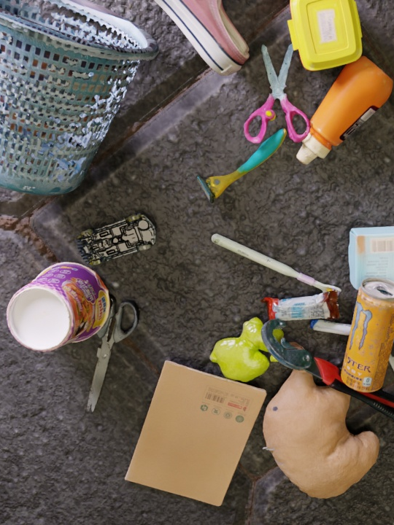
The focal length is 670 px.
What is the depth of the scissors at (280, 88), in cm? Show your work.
Edges: (262, 45), (262, 140)
Actual size parallel to the image plane: about 11.9 cm
Size in the image = 140 - 45 = 95 px
Depth = focal length * actual size / size in the image = 670 * 11.9 / 95 = 83.9 cm
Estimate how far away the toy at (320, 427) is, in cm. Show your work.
Edges: (278, 390), (356, 483)
Actual size parallel to the image plane: about 16.9 cm
Size in the image = sqrt((356 - 278)^2 + (483 - 390)^2) = 121 px
Depth = focal length * actual size / size in the image = 670 * 16.9 / 121 = 93.6 cm
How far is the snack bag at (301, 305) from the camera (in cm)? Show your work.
Edges: (267, 310), (338, 305)
Actual size parallel to the image plane: about 9.6 cm
Size in the image = sqrt((338 - 267)^2 + (310 - 305)^2) = 71 px
Depth = focal length * actual size / size in the image = 670 * 9.6 / 71 = 90.6 cm
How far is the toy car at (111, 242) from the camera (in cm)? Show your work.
Edges: (79, 251), (155, 226)
Actual size parallel to the image plane: about 10.5 cm
Size in the image = sqrt((155 - 79)^2 + (251 - 226)^2) = 80 px
Depth = focal length * actual size / size in the image = 670 * 10.5 / 80 = 87.9 cm
